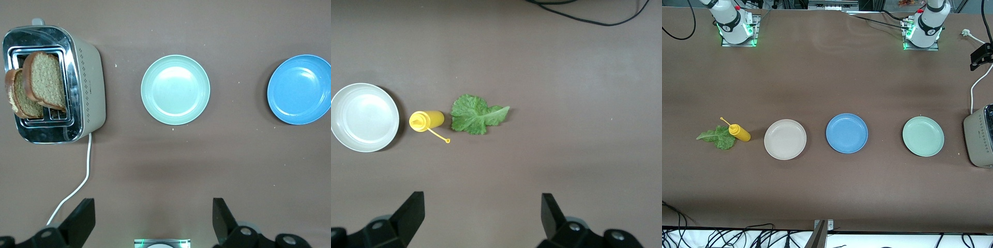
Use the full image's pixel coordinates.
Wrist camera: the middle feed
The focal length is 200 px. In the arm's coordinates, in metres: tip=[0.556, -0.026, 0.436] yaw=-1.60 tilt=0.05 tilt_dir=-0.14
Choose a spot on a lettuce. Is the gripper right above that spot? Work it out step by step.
Lettuce: pixel (473, 114)
Where the gripper would land: (492, 134)
Gap right in the picture ~ -0.051 m
Gap up in the picture ~ 0.061 m
Picture right, in the arm's axes = (cos(yaw), sin(yaw)) = (cos(-1.60), sin(-1.60)) = (-0.029, -1.000)
Picture up, in the arm's axes = (-sin(yaw), cos(yaw)) = (1.000, -0.029)
Move = gap right * picture right + gap up * picture up = -0.051 * (-0.029, -1.000) + 0.061 * (1.000, -0.029) = (0.062, 0.049) m
Goal = tip + move = (0.556, -0.026) + (0.062, 0.049) = (0.618, 0.023) m
Distance to move = sqrt(0.062**2 + 0.049**2) = 0.079 m
Lined up (within 0.02 m)? 0.079 >= 0.02, so no
